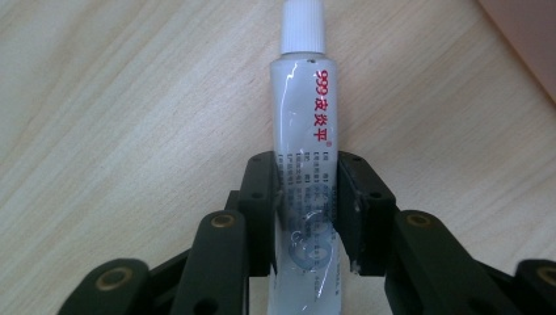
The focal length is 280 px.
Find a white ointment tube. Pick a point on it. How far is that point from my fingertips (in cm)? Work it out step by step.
Where the fingertips would meet: pixel (303, 173), depth ≈ 11.2 cm
White ointment tube: pixel (304, 124), depth ≈ 8.3 cm
Forward = object depth - fingertip depth = 8.3 - 11.2 = -2.9 cm
Right of the fingertips ≈ -0.2 cm
Down from the fingertips ≈ -1.6 cm
Total distance = √(forward² + right² + down²) = √((-2.9)² + (-0.2)² + (-1.6)²) = 3.3 cm
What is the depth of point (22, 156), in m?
0.105
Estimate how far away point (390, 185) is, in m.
0.107
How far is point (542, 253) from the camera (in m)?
0.111
